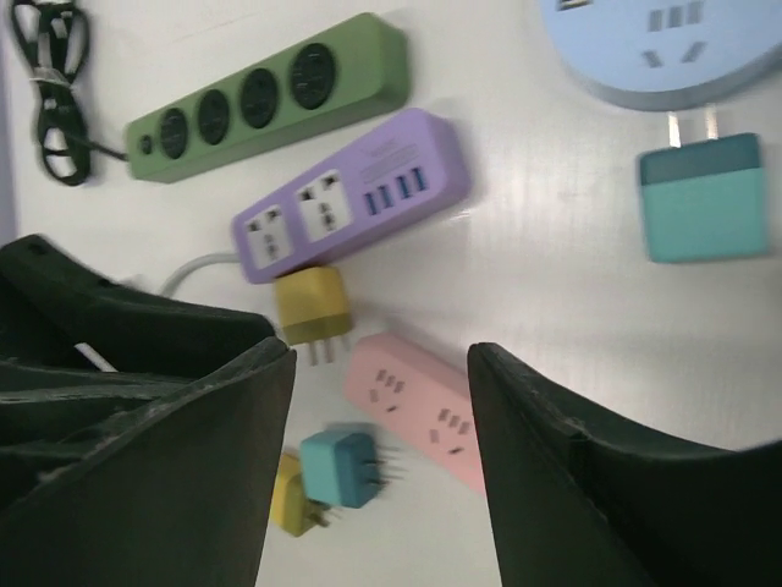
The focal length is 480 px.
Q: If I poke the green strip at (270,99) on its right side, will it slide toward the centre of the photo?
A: No.
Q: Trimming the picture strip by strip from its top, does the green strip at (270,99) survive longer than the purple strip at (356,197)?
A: No.
